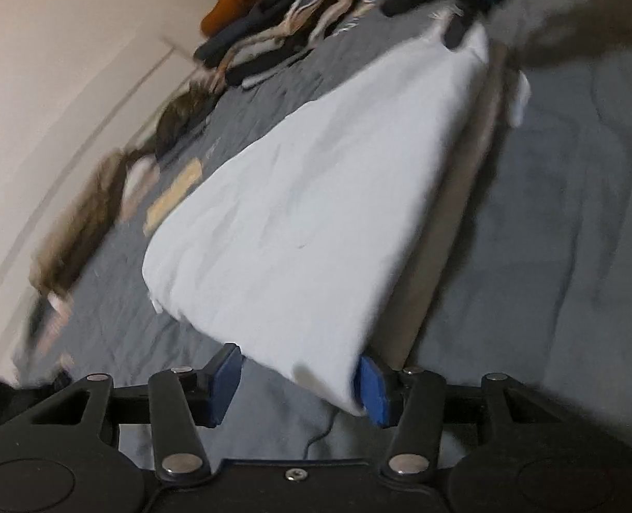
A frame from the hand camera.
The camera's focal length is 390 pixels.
Query: What distance separates point <136, 63> from point <112, 98>? Use meters.
Result: 0.22 m
Query: So how far away from us is point <540, 132> in this picture? Use meters.
Result: 0.19 m
Query: For this image, determine the depth of point <172, 125>. Use meters.
Result: 1.40 m
Query: distance from camera to point <10, 291>? Use meters.
Result: 1.31 m
Query: Which object lies further away from the lens, point <479, 361> or point <112, 98>?
Result: point <112, 98>
Query: Need to know the nearer one: point <136, 63> or point <106, 333>.
Result: point <106, 333>
Query: Judging from the image, how far is point <540, 132> from point <172, 125>? Use meters.
Result: 1.47 m
